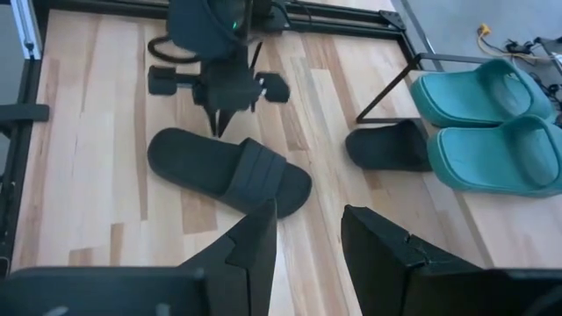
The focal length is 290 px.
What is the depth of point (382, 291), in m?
0.071
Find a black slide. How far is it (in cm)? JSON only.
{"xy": [241, 174], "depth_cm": 40.2}
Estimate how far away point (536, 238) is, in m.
0.366
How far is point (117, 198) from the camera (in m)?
0.381
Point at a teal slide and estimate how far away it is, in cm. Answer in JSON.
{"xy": [477, 97], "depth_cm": 41.9}
